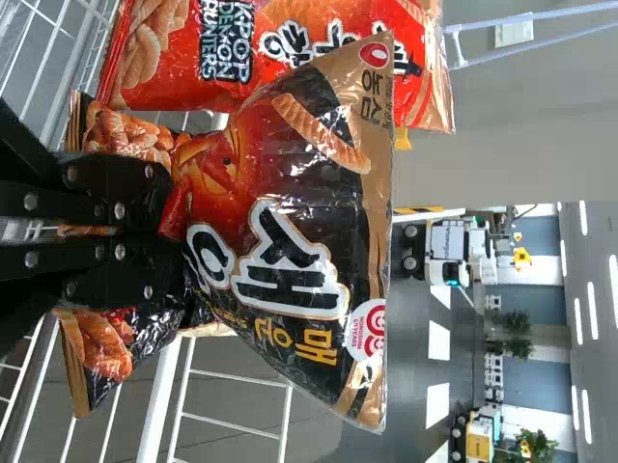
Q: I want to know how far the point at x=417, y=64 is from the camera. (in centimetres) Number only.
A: 23.6
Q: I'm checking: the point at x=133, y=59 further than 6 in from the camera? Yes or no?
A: yes
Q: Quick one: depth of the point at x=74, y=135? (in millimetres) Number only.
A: 196
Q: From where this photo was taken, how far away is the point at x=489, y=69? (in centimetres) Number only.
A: 125.4
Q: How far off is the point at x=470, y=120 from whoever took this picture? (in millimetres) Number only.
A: 1308
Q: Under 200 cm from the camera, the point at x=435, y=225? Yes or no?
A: no
